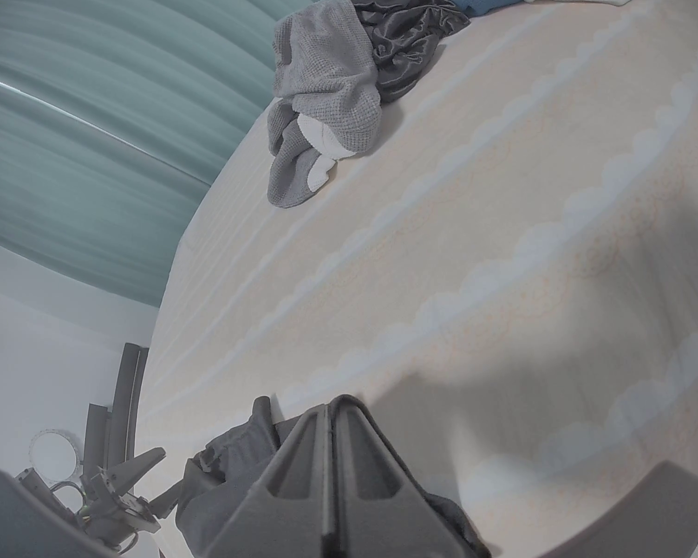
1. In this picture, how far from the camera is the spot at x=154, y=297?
199.4 cm
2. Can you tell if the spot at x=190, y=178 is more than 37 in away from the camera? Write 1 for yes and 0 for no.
1
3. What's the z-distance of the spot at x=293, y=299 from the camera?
20.1 cm
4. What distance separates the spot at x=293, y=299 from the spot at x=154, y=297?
263.3 cm
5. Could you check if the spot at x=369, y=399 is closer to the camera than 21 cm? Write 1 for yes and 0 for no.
1
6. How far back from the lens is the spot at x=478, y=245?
11.3 cm
